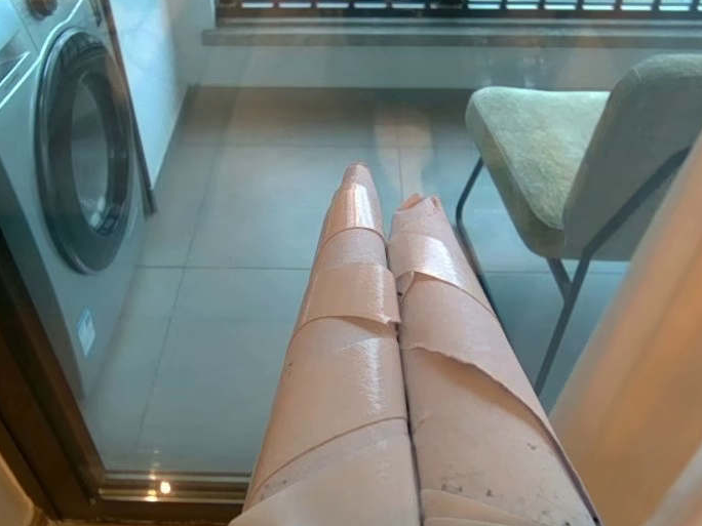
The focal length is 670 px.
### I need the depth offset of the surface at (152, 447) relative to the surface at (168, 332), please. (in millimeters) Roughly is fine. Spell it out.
Two hundred five millimetres

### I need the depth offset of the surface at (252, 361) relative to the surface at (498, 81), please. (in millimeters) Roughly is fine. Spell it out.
Three hundred millimetres

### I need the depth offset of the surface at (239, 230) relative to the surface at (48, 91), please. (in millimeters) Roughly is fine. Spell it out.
One hundred fifty-one millimetres

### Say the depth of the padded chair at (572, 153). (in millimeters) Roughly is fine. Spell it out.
Seven hundred seventy-three millimetres

